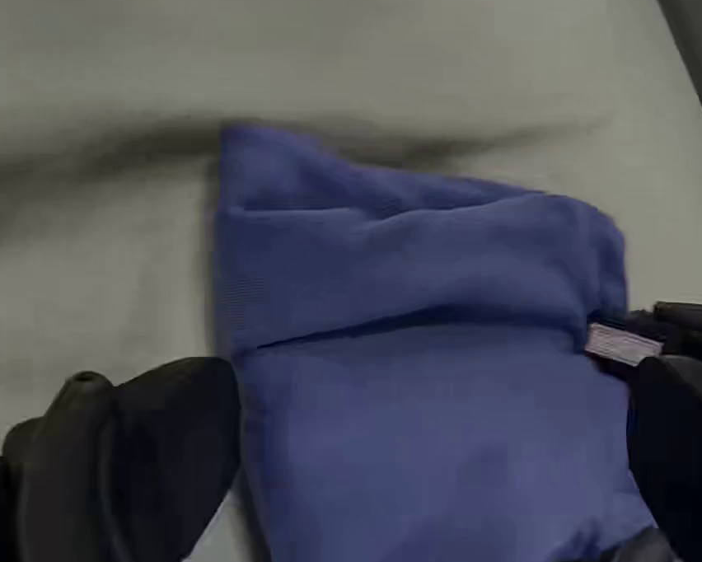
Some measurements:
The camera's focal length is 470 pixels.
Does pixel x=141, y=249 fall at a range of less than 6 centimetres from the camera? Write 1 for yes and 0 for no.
0
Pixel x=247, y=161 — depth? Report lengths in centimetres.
Maybe 15.0 centimetres.
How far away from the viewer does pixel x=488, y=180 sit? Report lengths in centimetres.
The camera is 23.4 centimetres from pixel x=488, y=180.
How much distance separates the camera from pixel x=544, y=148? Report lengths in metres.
About 0.279 metres from the camera.
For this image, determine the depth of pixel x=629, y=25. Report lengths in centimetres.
Pixel x=629, y=25 sits about 53.2 centimetres away.
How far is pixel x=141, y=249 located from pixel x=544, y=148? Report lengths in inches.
I get 9.8 inches.
